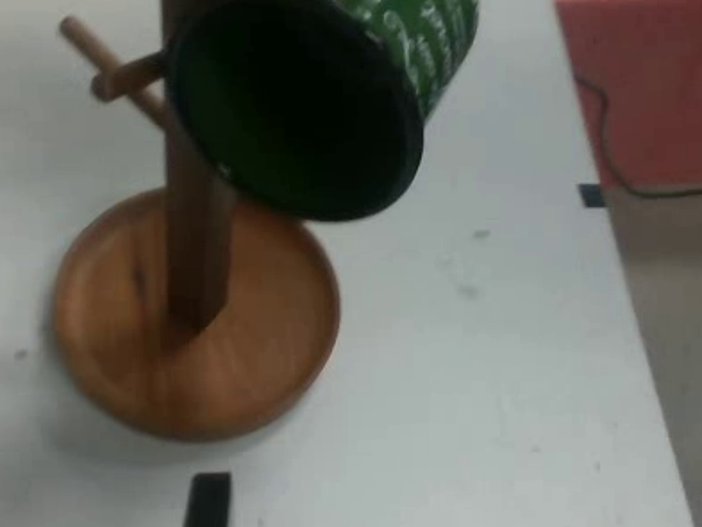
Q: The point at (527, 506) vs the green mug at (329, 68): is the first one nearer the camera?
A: no
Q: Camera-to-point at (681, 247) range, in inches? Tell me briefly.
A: 56.4 in.
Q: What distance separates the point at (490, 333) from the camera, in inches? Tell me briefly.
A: It's 23.5 in away.
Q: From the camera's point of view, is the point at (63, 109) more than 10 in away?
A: yes
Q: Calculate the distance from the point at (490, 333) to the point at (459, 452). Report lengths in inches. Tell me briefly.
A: Looks like 3.0 in.
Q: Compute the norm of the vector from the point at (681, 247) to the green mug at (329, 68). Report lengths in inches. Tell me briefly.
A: Around 43.4 in.
